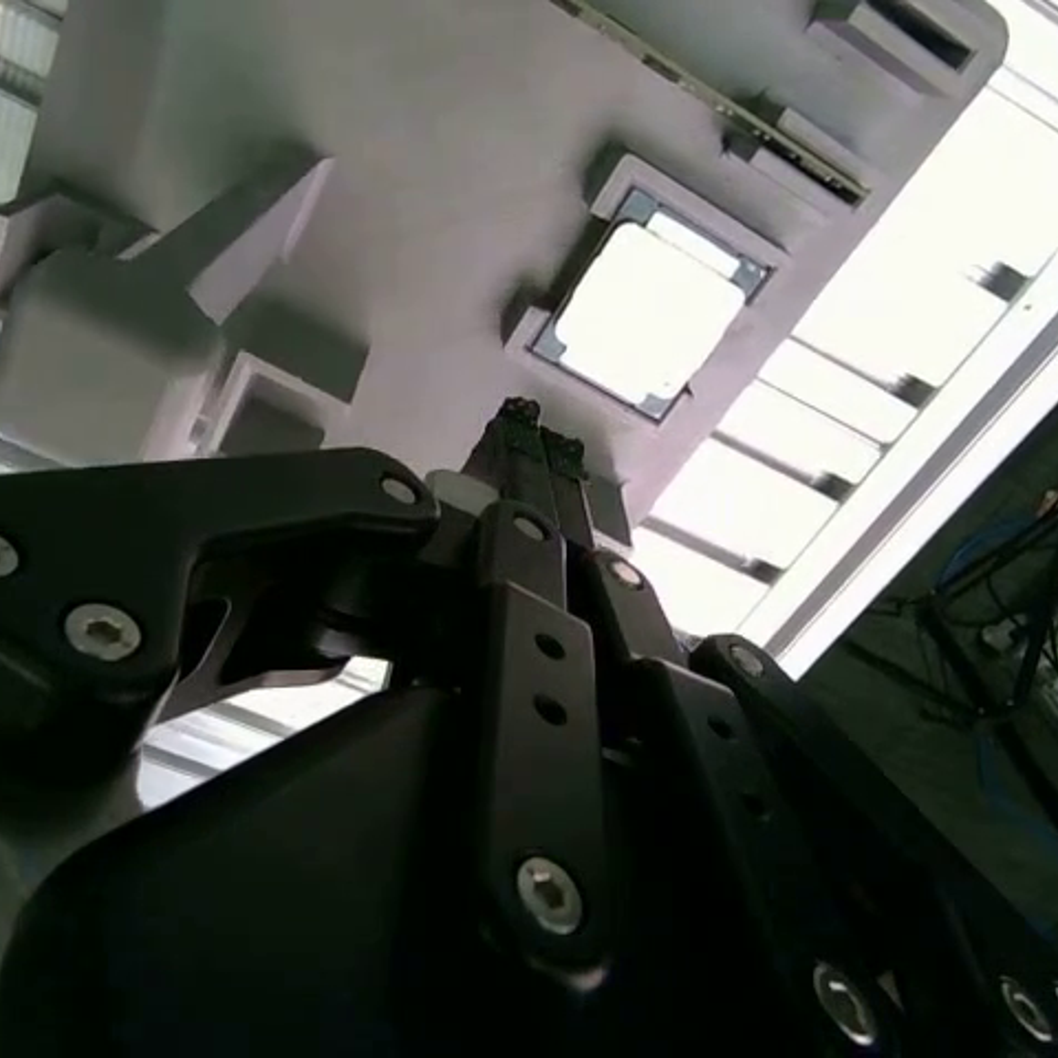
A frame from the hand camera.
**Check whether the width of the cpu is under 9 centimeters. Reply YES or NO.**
YES

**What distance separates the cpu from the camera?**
roughly 24.7 centimeters

